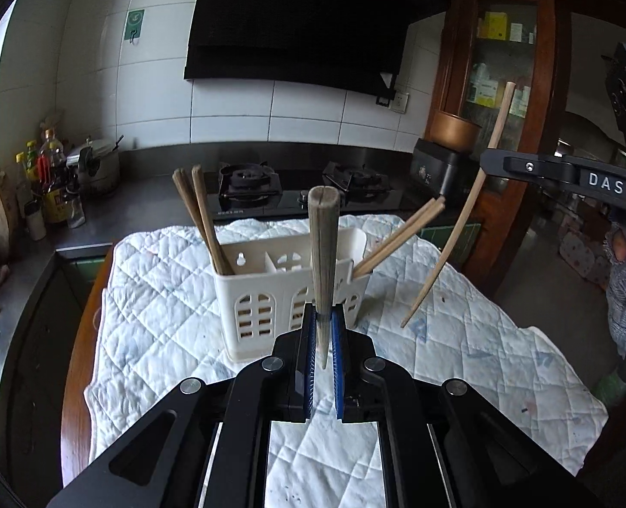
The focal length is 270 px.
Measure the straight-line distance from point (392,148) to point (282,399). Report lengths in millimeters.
1389 millimeters
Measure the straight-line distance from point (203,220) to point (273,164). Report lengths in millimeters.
940 millimeters
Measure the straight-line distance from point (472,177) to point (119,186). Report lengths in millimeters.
1394 millimeters
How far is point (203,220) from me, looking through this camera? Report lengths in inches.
7.9 inches
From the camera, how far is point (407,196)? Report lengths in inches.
39.2 inches
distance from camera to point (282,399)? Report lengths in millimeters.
72 millimeters
